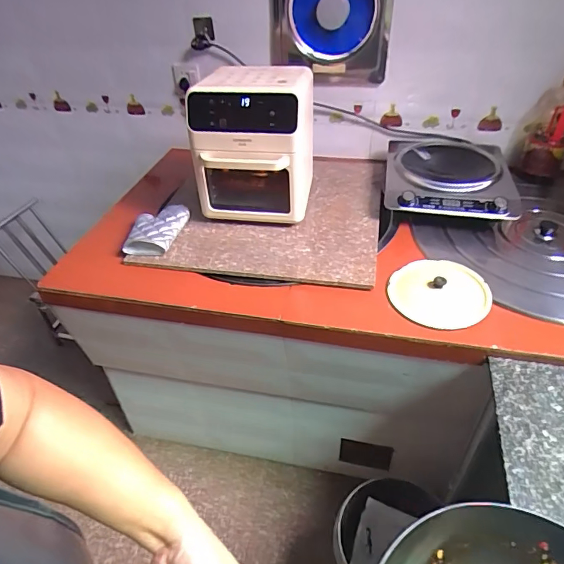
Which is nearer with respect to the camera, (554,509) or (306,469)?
(554,509)

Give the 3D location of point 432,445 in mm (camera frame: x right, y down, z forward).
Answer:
(409, 443, 1180)

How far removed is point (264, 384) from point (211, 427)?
0.366 meters

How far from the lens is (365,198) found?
1168 mm

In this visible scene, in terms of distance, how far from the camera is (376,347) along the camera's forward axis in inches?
35.53

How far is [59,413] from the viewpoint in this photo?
42.9 cm

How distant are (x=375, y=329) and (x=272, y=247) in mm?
335

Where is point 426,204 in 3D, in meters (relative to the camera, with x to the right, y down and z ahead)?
(0.352, -0.188, 1.060)

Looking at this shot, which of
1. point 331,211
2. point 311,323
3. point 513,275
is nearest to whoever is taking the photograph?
point 311,323

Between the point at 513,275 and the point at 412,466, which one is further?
the point at 412,466

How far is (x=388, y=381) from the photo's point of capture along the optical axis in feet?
3.298

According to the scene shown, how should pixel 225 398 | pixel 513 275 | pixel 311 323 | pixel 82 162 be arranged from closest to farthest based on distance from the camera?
pixel 311 323, pixel 513 275, pixel 225 398, pixel 82 162

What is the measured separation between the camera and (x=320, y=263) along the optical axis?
1.010 meters

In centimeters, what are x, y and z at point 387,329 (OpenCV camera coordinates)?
(21.4, 9.5, 88.0)

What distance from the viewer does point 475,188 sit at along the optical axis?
1.104 m

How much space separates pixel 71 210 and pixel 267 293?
121.4cm

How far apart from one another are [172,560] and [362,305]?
0.632 metres

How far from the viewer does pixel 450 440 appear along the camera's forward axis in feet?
3.758

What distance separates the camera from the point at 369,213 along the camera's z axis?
1130 mm

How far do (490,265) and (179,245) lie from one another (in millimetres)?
769

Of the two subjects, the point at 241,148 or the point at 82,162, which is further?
the point at 82,162

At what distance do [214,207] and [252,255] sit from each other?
17.5 cm

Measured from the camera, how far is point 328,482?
4.535 feet
